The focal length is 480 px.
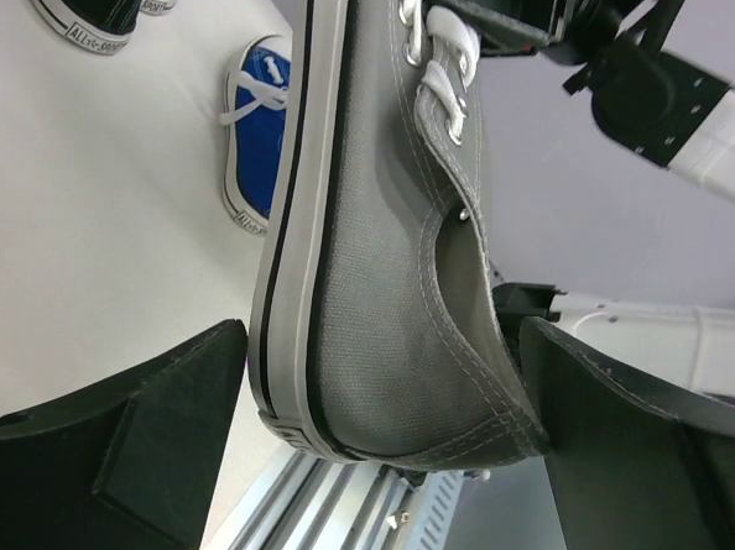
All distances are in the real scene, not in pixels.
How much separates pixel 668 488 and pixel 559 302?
33.6cm

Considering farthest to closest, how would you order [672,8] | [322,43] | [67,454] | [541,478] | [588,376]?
1. [541,478]
2. [672,8]
3. [322,43]
4. [588,376]
5. [67,454]

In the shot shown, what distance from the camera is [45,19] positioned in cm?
35.5

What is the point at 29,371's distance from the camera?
25.4cm

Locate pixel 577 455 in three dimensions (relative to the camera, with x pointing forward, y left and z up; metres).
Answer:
(0.105, -0.046, -0.040)

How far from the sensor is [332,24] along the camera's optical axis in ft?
0.483

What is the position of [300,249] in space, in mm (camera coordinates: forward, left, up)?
(132, 18, 7)

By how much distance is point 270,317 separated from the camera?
0.131 m

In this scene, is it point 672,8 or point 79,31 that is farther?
point 79,31

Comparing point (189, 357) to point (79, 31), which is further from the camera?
point (79, 31)

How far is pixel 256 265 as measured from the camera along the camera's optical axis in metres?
0.399

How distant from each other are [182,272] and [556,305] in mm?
287

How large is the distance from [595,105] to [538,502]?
435 millimetres

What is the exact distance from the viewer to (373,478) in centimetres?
38.6

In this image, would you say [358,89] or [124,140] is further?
[124,140]

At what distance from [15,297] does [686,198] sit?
2.236ft

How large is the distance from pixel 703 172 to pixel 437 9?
0.216 meters

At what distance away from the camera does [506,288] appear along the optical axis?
42.0 centimetres

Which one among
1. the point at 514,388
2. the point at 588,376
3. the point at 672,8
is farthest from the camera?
the point at 672,8

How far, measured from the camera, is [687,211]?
0.596 m

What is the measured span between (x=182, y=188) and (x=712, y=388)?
0.416 metres

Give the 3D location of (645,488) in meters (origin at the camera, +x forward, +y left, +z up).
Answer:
(0.078, -0.045, -0.035)

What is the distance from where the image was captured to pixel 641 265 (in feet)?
2.133
